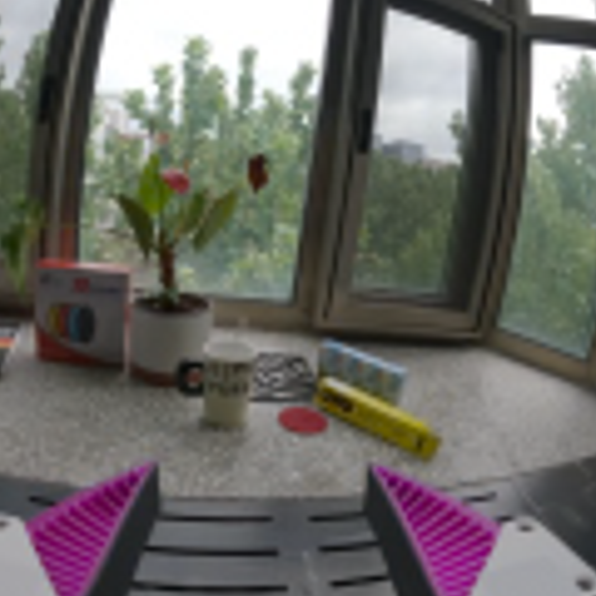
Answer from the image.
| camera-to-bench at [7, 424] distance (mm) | 572 |
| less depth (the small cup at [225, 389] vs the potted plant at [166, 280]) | small cup |
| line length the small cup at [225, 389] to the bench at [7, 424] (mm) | 379 |
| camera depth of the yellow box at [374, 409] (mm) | 756 |
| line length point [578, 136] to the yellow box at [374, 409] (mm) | 1099 |
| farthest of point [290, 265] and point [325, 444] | point [290, 265] |
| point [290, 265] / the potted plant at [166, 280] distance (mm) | 494 |
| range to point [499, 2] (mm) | 1126 |
